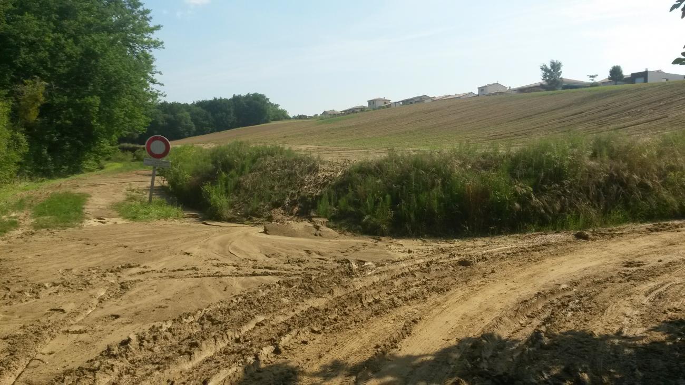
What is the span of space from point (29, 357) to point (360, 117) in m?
57.7

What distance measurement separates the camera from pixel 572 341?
468 centimetres

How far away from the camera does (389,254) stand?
8.29 meters

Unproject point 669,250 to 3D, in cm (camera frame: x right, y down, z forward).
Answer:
(496, 89, 778)

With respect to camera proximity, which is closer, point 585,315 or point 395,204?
point 585,315

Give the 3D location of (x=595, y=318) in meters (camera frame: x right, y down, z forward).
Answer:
(2.57, 1.28, 5.23)

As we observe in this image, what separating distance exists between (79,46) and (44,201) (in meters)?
11.7

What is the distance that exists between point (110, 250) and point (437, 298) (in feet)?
18.3

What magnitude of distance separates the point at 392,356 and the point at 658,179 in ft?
30.9

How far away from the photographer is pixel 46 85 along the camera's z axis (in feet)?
66.7

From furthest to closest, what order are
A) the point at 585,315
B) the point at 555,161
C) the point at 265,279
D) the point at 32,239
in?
the point at 555,161 → the point at 32,239 → the point at 265,279 → the point at 585,315

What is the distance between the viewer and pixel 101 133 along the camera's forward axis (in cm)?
2289

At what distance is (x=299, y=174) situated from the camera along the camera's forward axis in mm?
12352

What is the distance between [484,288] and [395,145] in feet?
78.9

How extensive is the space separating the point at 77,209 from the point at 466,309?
9362mm

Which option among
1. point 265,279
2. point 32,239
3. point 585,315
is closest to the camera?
point 585,315

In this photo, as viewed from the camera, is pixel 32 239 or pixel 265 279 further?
pixel 32 239

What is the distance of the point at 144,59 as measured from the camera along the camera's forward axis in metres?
26.6

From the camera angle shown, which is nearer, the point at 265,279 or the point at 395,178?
the point at 265,279

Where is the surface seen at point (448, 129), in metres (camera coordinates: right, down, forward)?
(8.15, -4.85, 39.38)

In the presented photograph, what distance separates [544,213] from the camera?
10.0 m

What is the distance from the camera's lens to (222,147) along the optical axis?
47.3 ft

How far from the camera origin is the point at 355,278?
679cm
